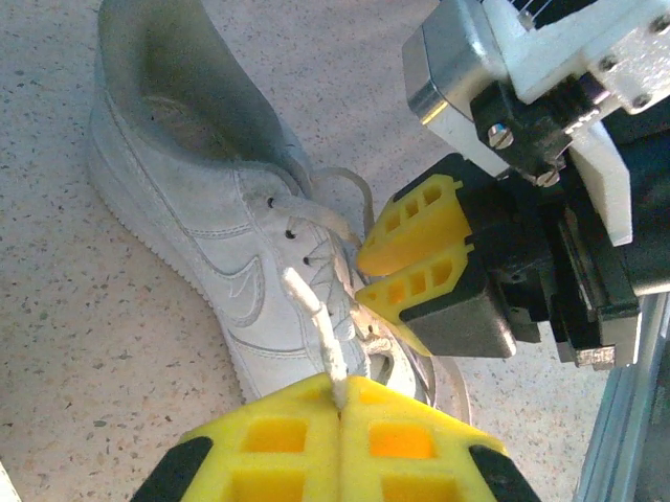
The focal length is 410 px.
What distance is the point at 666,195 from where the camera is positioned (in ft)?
0.421

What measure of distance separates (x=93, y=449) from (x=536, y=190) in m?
0.215

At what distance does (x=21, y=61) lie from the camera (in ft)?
0.795

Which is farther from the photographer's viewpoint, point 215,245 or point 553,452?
point 553,452

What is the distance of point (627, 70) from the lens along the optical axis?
0.087 m

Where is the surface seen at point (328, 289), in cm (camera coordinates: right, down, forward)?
(-0.3, 1.6, 17.1)

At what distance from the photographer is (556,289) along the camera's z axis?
0.461 feet

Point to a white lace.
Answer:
[317,317]

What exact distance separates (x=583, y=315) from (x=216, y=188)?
139 mm

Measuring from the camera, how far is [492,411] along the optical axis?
0.955 ft

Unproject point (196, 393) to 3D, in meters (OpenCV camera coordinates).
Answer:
(-0.072, 0.074, 0.210)

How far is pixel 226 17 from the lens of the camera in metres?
0.339

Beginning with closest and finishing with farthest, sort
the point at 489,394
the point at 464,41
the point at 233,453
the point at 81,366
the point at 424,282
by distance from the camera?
the point at 233,453 → the point at 464,41 → the point at 424,282 → the point at 81,366 → the point at 489,394

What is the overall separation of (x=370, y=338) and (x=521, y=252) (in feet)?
0.269

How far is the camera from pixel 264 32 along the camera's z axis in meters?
0.353

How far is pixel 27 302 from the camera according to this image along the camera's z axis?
0.633ft

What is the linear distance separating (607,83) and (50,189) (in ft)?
0.823

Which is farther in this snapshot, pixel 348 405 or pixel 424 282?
pixel 424 282
